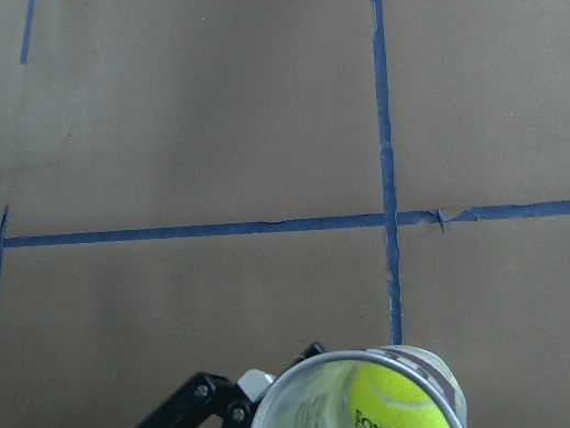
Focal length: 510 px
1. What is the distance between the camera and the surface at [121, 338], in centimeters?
Roughly 45.3cm.
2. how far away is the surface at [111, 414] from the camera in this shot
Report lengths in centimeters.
I'd estimate 44.2cm.
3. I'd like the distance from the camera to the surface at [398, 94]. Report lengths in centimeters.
41.7cm.
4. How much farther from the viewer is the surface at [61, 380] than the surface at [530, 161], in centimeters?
The gap is 8.8cm.
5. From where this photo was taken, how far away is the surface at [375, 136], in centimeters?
About 41.6cm.
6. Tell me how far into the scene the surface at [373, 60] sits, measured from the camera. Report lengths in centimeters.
About 43.0cm.
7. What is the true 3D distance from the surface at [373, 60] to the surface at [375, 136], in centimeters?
Estimated: 6.8cm.
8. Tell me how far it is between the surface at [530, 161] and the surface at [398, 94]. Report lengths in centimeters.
approx 11.2cm
